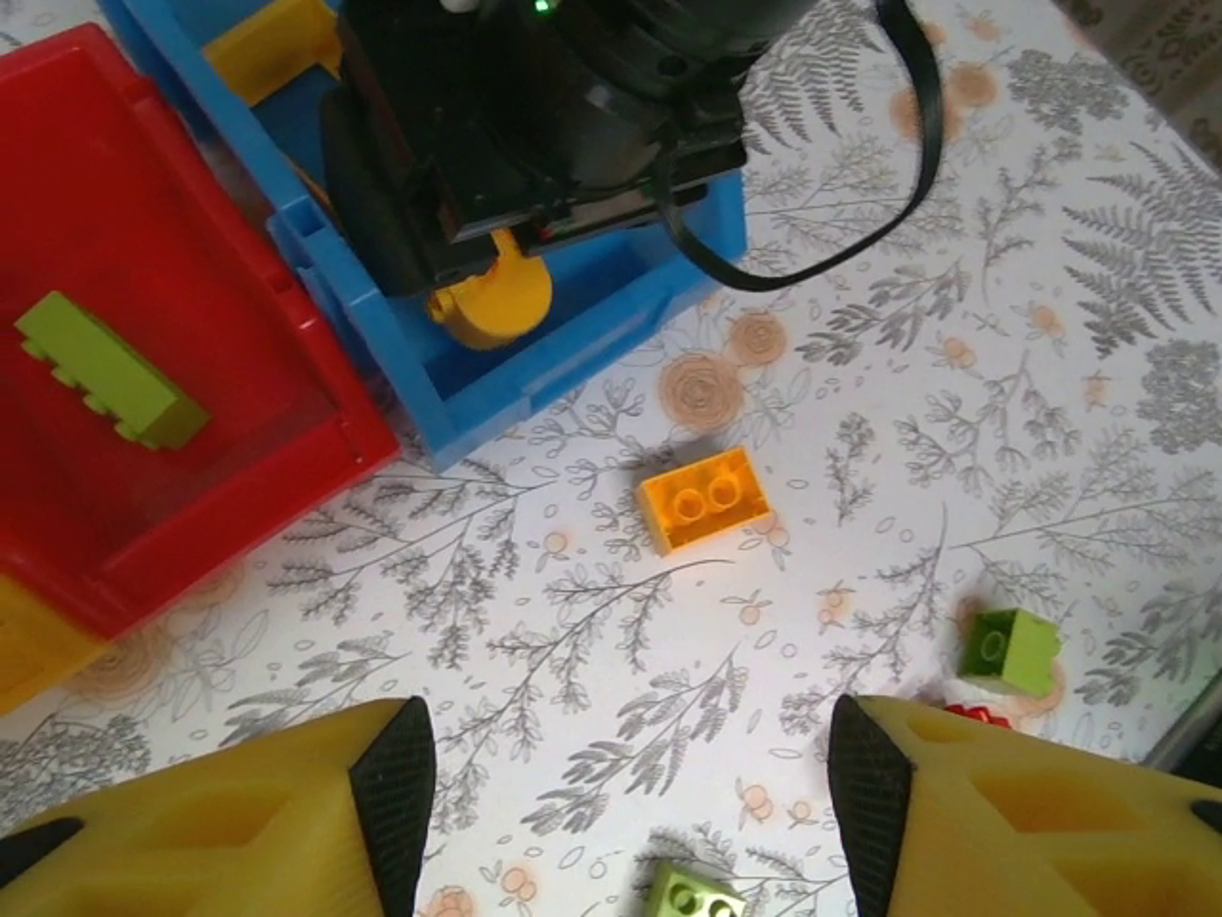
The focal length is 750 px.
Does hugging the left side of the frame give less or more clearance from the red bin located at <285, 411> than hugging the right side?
Less
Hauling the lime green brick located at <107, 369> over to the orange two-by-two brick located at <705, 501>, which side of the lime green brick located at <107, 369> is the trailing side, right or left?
Left
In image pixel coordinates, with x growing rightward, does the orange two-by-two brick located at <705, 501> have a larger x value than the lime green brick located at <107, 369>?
Yes
